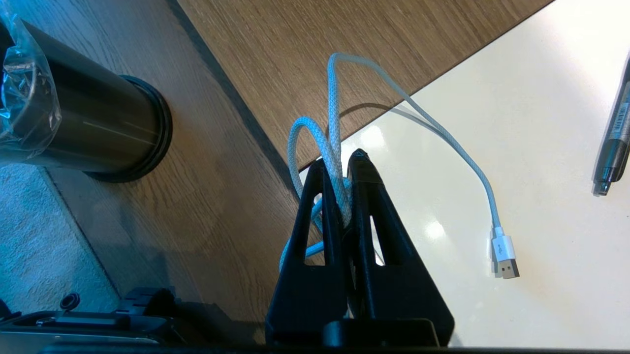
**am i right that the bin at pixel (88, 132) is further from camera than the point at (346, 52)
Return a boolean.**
true

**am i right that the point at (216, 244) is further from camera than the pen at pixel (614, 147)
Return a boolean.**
true

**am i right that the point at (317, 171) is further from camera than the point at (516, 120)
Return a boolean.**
false

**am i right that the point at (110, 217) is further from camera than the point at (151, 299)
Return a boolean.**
true

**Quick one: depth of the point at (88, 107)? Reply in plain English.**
It's 47 cm away.

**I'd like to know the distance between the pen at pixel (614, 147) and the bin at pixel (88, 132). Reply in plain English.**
It's about 63 cm.

